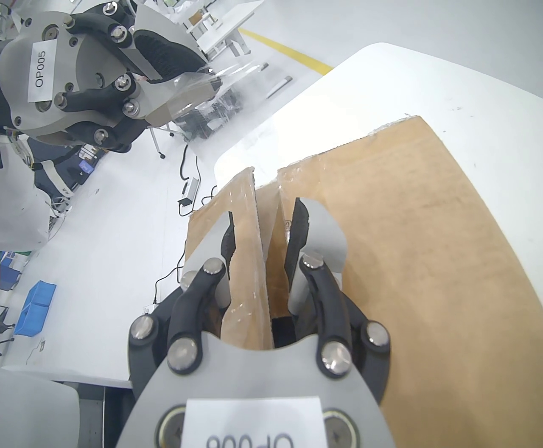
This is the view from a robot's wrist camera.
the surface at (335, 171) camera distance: 15.3 centimeters
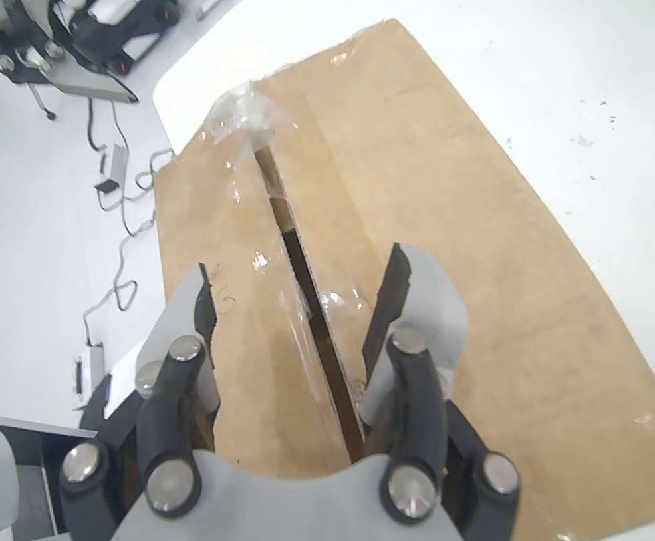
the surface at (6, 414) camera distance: 141.3 centimeters
